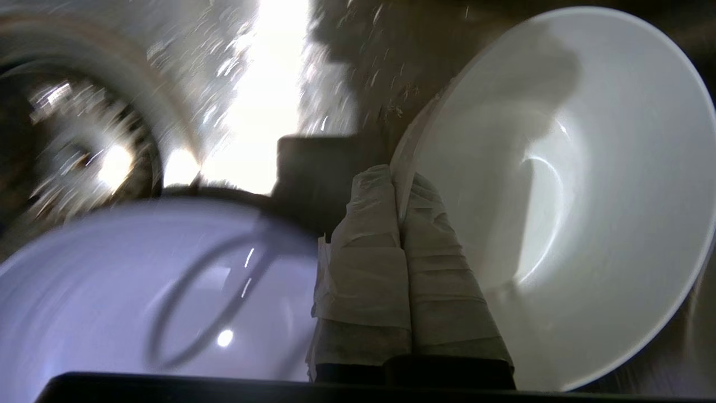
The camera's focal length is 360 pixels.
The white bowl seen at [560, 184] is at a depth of 18 centimetres.
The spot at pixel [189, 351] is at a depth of 17 centimetres.
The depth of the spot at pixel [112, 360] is 16 centimetres.
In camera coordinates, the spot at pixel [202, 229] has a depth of 15 centimetres.
